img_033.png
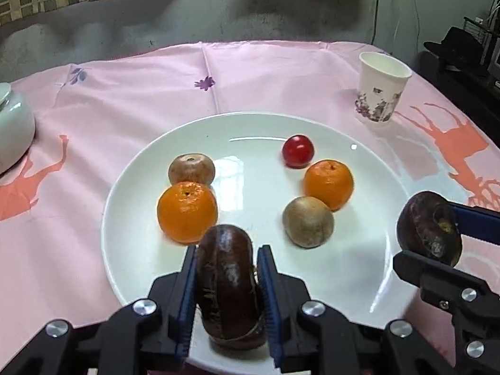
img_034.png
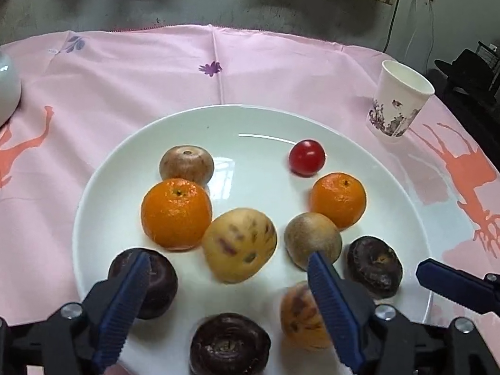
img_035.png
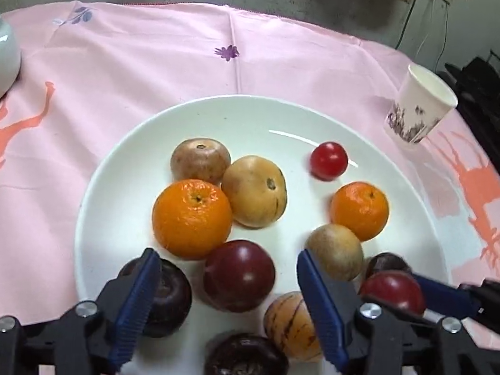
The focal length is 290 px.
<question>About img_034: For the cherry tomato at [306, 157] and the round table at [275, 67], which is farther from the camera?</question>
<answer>the round table</answer>
